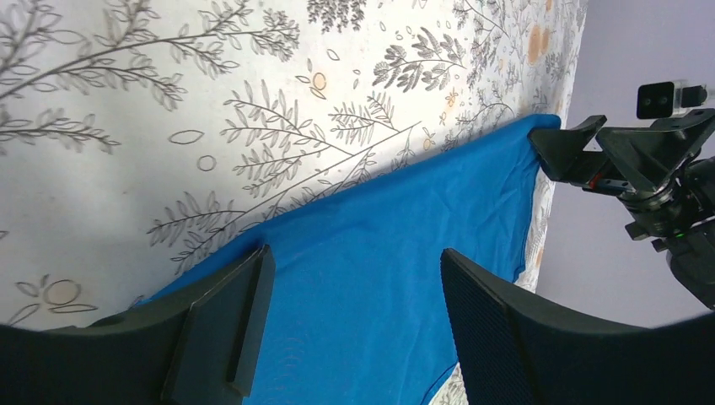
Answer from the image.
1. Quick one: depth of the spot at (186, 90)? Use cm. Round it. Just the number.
11
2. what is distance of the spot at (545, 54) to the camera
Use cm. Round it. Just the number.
42
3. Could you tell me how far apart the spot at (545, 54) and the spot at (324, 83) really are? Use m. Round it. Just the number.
0.37
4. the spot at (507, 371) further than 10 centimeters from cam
nope
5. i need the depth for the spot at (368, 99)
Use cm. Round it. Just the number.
19
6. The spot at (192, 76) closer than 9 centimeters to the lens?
nope
